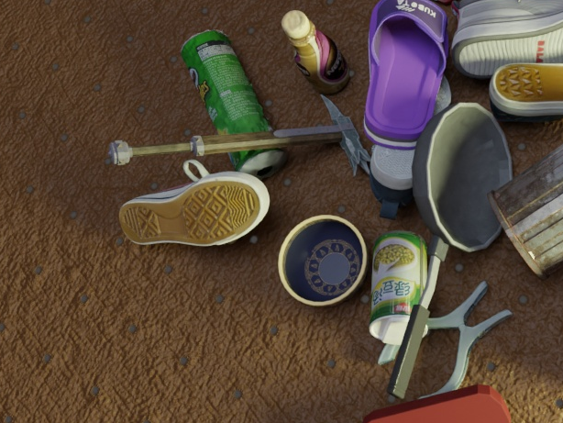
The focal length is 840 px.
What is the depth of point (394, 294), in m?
0.97
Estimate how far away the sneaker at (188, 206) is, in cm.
110.6
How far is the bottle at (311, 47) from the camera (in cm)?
110.9
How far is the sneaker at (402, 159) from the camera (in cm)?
108.3
